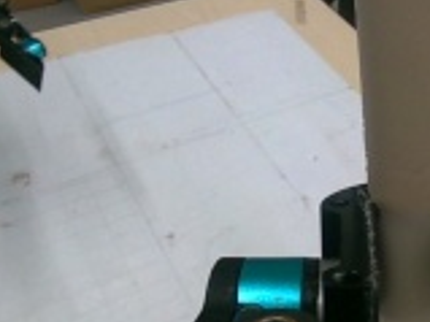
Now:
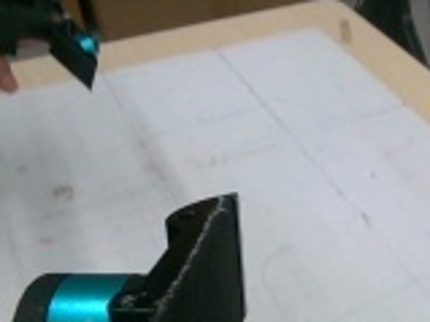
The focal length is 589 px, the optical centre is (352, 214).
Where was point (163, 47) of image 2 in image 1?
[121, 30]
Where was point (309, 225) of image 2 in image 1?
[252, 208]
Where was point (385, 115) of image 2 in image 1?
[331, 98]
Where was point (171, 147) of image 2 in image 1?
[125, 133]
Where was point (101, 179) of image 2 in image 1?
[57, 166]
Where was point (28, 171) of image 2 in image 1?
out of view
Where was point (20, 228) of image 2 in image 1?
out of view
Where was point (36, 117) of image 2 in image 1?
out of view
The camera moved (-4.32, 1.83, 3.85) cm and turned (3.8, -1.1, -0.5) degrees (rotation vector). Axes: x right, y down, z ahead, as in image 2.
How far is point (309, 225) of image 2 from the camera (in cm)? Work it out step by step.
Same point in image 1: (252, 208)
Lens distortion: small
Without the rotation = (252, 208) rotated by (-3.8, 1.1, 0.5) degrees = (263, 246)
Disparity in x = 263 - 309 = -46 px
Pixels from centre = 263 - 352 = -89 px
Depth = (focal length * move right - pixels from centre * move ahead) / disparity = (589 * (-4.32) - (-89) * 3.85) / (-46) = (-2544.48 - (-342.65)) / (-46) = -2201.83 / (-46) = 47.9 cm
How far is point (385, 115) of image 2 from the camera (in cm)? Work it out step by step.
Same point in image 1: (331, 98)
Lens distortion: small
Without the rotation = (331, 98) rotated by (-3.8, 1.1, 0.5) degrees = (343, 138)
Disparity in x = 343 - 385 = -42 px
Pixels from centre = 343 - 352 = -9 px
Depth = (focal length * move right - pixels from centre * move ahead) / disparity = (589 * (-4.32) - (-9) * 3.85) / (-42) = (-2544.48 - (-34.65)) / (-42) = -2509.83 / (-42) = 59.8 cm
